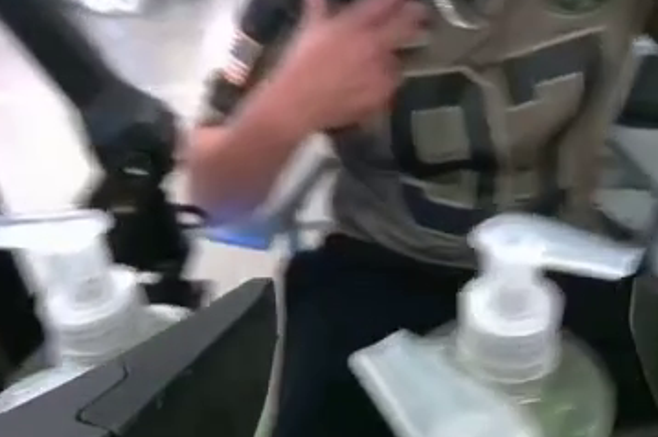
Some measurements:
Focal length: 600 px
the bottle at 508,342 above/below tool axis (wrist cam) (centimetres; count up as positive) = -3.6
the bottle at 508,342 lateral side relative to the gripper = right
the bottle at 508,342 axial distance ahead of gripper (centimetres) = 4.4
